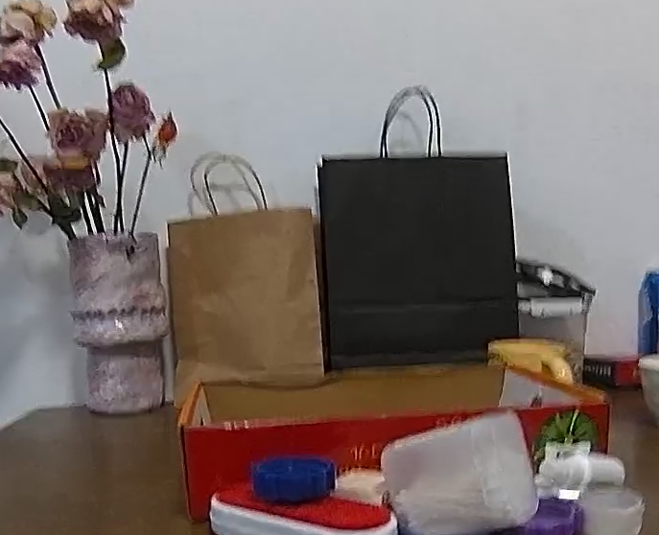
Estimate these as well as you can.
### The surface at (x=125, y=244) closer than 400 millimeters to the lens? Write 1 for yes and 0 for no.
0

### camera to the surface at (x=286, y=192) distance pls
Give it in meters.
Roughly 1.022 meters.

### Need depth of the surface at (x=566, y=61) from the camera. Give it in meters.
1.045 meters or so.

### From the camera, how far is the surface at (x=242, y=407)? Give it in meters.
Roughly 0.699 meters.

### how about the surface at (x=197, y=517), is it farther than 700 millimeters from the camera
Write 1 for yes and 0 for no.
0

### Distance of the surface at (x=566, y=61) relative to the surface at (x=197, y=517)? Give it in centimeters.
Close to 88.9 centimeters.

